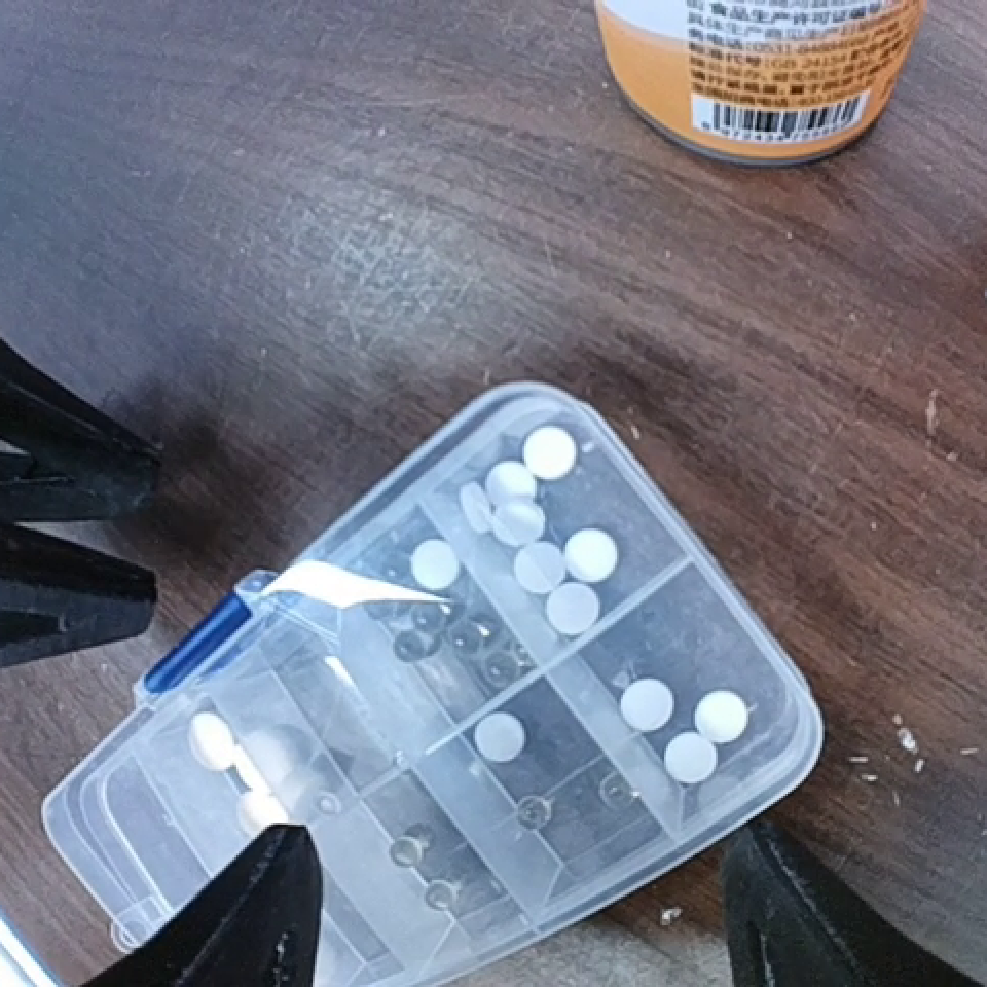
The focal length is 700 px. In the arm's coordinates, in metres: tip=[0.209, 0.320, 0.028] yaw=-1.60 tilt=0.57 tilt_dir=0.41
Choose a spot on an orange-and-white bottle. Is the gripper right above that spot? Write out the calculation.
Orange-and-white bottle: pixel (749, 81)
Where the gripper would land: (540, 832)
Offset right in the image: about 0.038 m
Offset up in the image: about 0.108 m
Image right, in the arm's axes = (cos(yaw), sin(yaw)) = (cos(-1.60), sin(-1.60)) = (-0.029, -1.000)
Image up, in the arm's axes = (-sin(yaw), cos(yaw)) = (1.000, -0.029)
Move = offset right * image right + offset up * image up = 0.038 * (-0.029, -1.000) + 0.108 * (1.000, -0.029) = (0.107, -0.041) m
Target = tip + move = (0.209, 0.320) + (0.107, -0.041) = (0.316, 0.279) m
Length of the move = sqrt(0.107^2 + (-0.041)^2) = 0.115 m
Lined up (within 0.02 m)? 0.115 >= 0.02, so no
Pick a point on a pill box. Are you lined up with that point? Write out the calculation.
Pill box: pixel (461, 751)
Where the gripper would land: (540, 832)
Offset right in the image: about -0.013 m
Offset up in the image: about 0.014 m
Image right, in the arm's axes = (cos(yaw), sin(yaw)) = (cos(-1.60), sin(-1.60)) = (-0.029, -1.000)
Image up, in the arm's axes = (-sin(yaw), cos(yaw)) = (1.000, -0.029)
Move = offset right * image right + offset up * image up = -0.013 * (-0.029, -1.000) + 0.014 * (1.000, -0.029) = (0.014, 0.013) m
Target = tip + move = (0.209, 0.320) + (0.014, 0.013) = (0.223, 0.333) m
Length of the move = sqrt(0.014^2 + 0.013^2) = 0.019 m
Lined up (within 0.02 m)? 0.019 < 0.02, so yes
